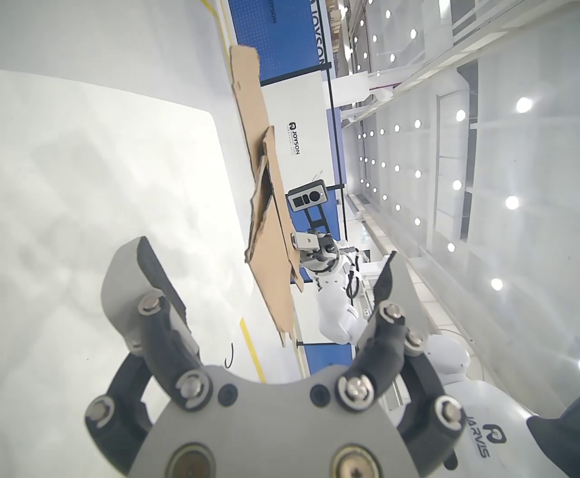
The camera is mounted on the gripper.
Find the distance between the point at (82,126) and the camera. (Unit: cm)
25.0
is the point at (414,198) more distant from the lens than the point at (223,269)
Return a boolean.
True
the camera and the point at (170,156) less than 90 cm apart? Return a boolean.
True
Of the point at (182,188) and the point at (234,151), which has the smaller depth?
point at (182,188)
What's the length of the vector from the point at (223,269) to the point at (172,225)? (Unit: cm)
21.9
